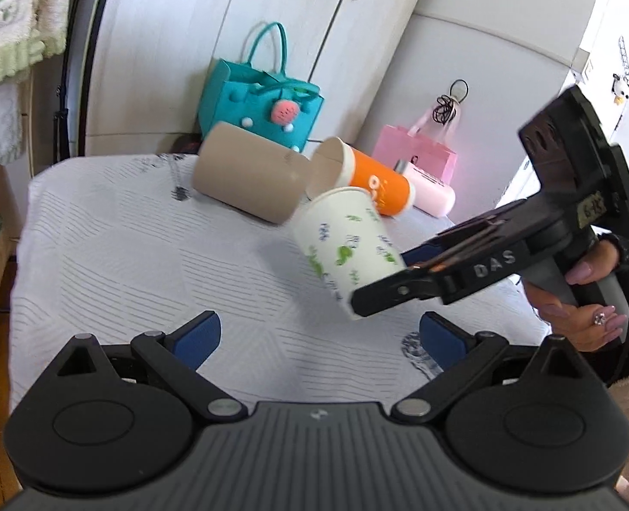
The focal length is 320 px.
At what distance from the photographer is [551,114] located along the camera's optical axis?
0.122 metres

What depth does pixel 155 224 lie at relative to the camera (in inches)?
10.05

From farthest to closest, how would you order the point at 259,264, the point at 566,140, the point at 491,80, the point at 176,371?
the point at 491,80 > the point at 259,264 > the point at 566,140 > the point at 176,371

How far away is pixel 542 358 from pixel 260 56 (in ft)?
3.121

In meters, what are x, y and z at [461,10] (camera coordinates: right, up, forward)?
(0.531, 0.872, 0.807)

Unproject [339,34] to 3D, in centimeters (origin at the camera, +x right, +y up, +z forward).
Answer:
(8.3, 72.0, 86.8)

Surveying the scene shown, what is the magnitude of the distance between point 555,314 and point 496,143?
864mm

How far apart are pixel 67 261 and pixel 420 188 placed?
0.476 metres

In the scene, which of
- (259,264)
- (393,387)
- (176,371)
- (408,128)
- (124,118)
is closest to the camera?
(176,371)

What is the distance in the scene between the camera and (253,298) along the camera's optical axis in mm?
240

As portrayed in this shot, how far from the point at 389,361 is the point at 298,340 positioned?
0.075 m

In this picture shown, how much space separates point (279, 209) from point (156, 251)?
120 mm

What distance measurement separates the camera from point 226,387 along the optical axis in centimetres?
17.6

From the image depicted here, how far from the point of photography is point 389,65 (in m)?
1.113

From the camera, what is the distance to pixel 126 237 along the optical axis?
0.231 m

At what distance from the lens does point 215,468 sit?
0.044 metres

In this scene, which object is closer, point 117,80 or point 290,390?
point 290,390

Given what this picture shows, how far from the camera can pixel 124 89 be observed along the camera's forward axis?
0.630 meters

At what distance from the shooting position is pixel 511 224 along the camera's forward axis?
0.474 ft

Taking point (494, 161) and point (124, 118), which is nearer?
point (124, 118)

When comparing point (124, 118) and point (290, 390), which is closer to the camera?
point (290, 390)

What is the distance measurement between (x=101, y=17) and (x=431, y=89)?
41.01 inches

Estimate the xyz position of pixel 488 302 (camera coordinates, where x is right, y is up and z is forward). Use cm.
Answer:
(22.4, -6.2, 37.0)
